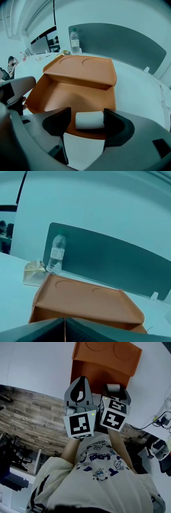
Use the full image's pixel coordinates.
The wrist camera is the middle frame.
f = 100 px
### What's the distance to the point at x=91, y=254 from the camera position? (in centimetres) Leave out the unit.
52.9

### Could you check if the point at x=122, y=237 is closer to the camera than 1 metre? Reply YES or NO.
YES

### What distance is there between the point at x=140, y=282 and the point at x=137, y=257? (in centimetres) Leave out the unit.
14.8

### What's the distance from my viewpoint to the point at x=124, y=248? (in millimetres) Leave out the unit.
522

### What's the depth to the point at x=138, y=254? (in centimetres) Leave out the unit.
52.4

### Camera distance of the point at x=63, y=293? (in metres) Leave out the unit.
0.217

